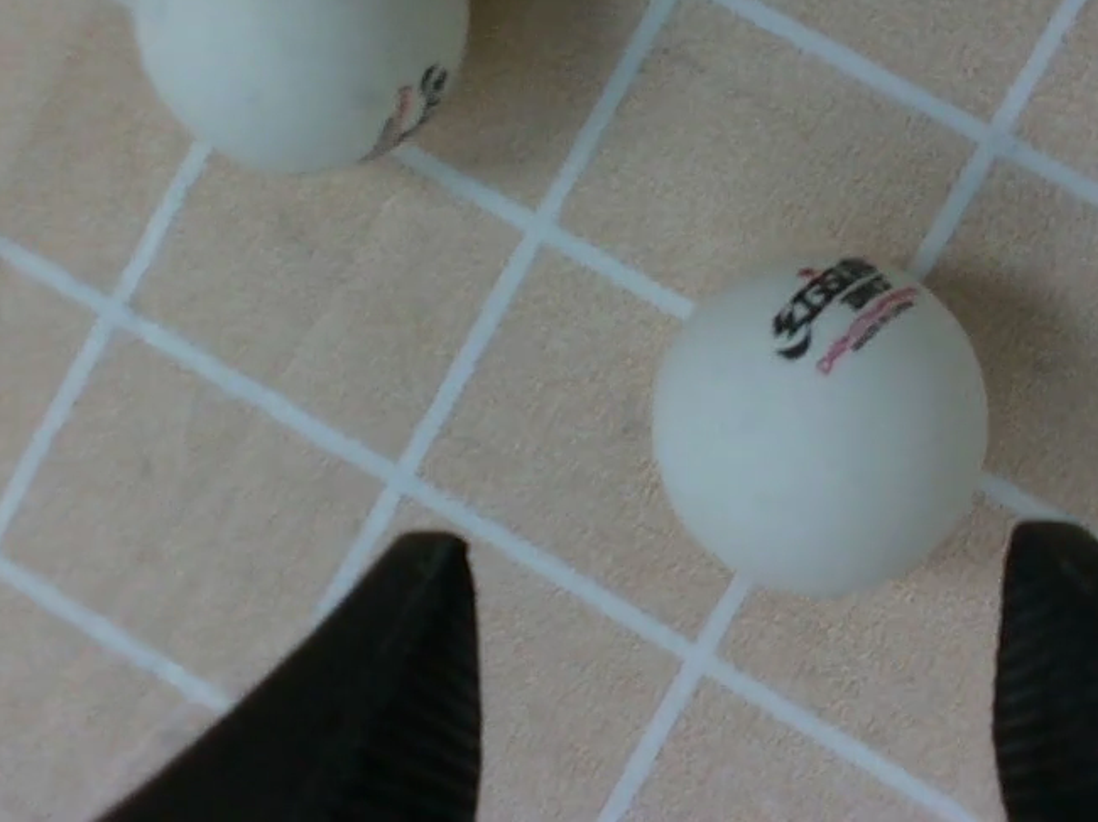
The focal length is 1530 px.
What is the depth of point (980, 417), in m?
0.175
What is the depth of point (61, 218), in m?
0.217
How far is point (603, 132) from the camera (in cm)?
20.7
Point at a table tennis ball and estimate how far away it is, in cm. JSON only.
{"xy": [816, 385], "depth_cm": 16.6}
